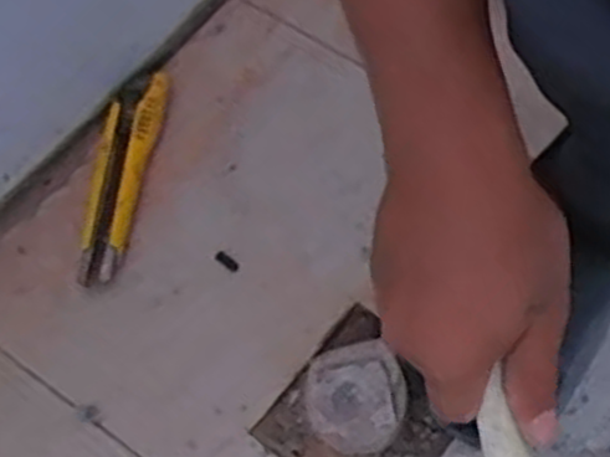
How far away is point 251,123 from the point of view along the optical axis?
683 mm

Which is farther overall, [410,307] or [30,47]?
[30,47]

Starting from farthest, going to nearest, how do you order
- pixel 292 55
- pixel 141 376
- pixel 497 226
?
1. pixel 292 55
2. pixel 141 376
3. pixel 497 226

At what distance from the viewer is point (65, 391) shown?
0.612 metres

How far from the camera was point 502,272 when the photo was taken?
1.257ft

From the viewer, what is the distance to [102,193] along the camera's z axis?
662mm

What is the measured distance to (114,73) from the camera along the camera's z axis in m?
0.702

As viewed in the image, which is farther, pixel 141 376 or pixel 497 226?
pixel 141 376

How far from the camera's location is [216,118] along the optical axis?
69.1 cm

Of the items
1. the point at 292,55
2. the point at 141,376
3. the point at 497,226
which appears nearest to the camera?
the point at 497,226

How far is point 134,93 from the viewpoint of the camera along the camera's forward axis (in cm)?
69.9

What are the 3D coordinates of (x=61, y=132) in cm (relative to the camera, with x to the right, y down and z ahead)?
(-16.4, -6.5, 69.2)

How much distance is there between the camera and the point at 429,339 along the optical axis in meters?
0.394

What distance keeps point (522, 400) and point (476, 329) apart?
0.045 m

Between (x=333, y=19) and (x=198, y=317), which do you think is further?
(x=333, y=19)

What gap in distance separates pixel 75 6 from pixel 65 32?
1.8cm

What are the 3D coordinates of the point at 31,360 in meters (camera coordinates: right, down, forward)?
(-0.171, 0.085, 0.632)

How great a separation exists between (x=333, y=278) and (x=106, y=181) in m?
0.172

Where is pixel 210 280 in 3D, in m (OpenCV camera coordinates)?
(-0.060, 0.034, 0.632)

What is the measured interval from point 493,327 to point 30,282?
0.385 m

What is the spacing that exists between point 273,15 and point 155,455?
0.333 metres

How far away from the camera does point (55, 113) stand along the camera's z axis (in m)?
0.678

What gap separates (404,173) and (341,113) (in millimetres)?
292
